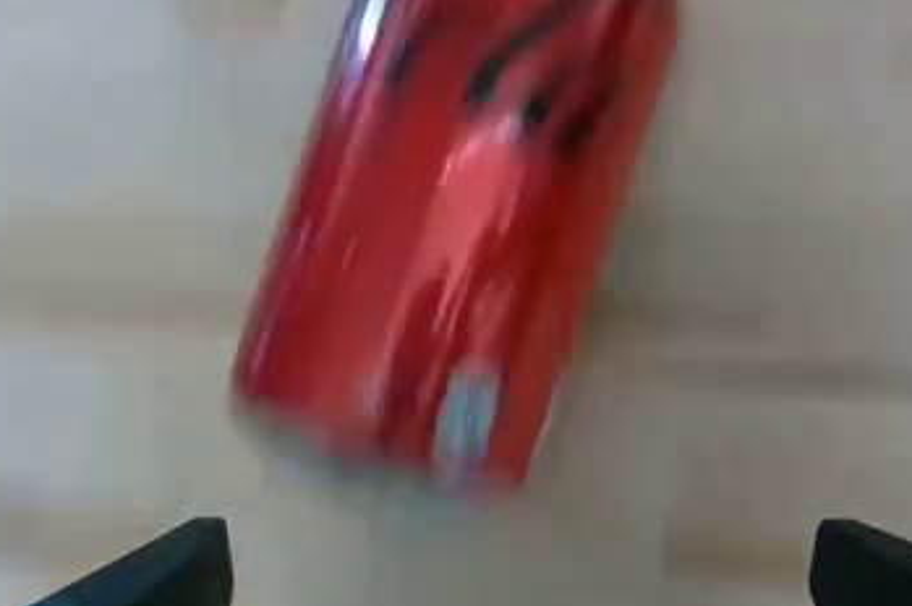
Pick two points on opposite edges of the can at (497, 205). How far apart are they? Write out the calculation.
Real span ~ 6.0 cm
Edges: (307, 144), (605, 241)
Span in pixels = sqrt((605 - 307)**2 + (241 - 144)**2) = 313 px
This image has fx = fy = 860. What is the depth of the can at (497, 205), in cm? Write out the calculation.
Distance from the camera = focal length * real span / span in pixels = 860 * 6.0 / 313 = 16.5 cm
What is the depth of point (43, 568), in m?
0.26
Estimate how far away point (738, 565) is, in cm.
19.2
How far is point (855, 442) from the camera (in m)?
0.18
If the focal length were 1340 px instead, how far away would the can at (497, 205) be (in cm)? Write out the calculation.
Distance from the camera = focal length * real span / span in pixels = 1340 * 6.0 / 313 = 25.7 cm
